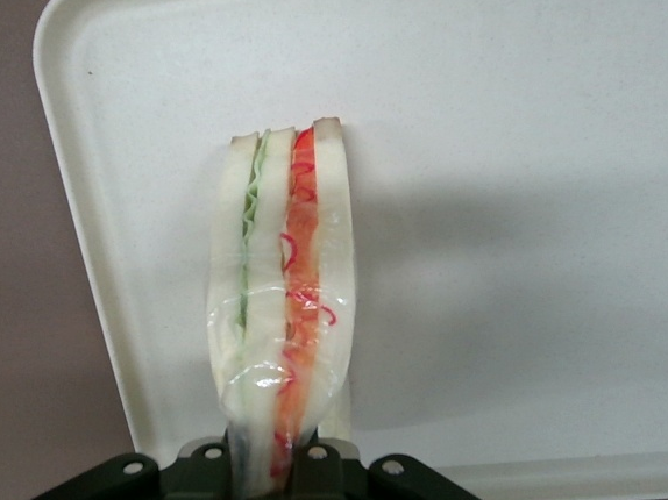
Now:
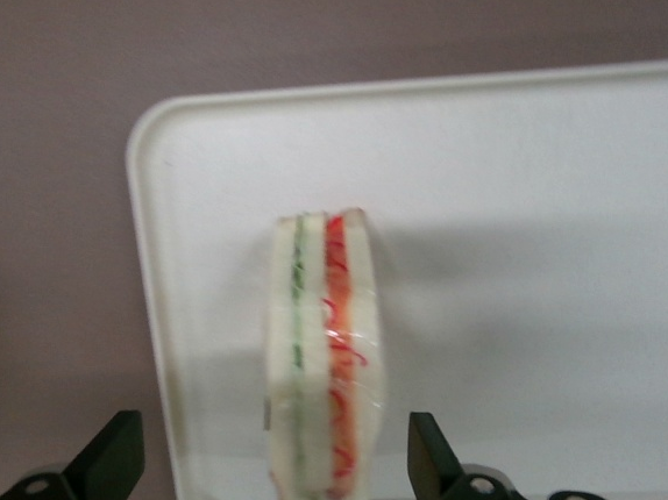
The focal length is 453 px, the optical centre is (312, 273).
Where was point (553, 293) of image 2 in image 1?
[581, 215]
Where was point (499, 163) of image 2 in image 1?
[511, 46]
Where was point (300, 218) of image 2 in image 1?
[259, 134]
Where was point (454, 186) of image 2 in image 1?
[453, 81]
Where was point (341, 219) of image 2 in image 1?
[311, 132]
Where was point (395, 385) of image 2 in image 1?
[388, 338]
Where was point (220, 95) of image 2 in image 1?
out of view
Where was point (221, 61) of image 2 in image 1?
out of view
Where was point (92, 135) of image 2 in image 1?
out of view
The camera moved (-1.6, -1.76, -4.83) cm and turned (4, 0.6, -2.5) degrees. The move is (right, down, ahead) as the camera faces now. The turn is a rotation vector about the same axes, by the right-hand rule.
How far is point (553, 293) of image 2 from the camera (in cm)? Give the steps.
In image 1: (581, 215)
Lens distortion: small
Without the rotation = (581, 215) rotated by (-4, -0.6, 2.5) degrees = (575, 259)
Disparity in y = 259 - 293 = -34 px
Pixels from centre = 259 - 273 = -14 px
Depth = (focal length * move down - pixels from centre * move ahead) / disparity = (453 * (-1.76) - (-14) * (-4.83)) / (-34) = (-797.28 - 67.62) / (-34) = -864.9 / (-34) = 25.4 cm
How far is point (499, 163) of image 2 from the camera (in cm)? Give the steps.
In image 1: (511, 46)
Lens distortion: small
Without the rotation = (511, 46) rotated by (-4, -0.6, 2.5) degrees = (508, 94)
Disparity in y = 94 - 163 = -69 px
Pixels from centre = 94 - 273 = -179 px
Depth = (focal length * move down - pixels from centre * move ahead) / disparity = (453 * (-1.76) - (-179) * (-4.83)) / (-69) = (-797.28 - 864.57) / (-69) = -1661.85 / (-69) = 24.1 cm
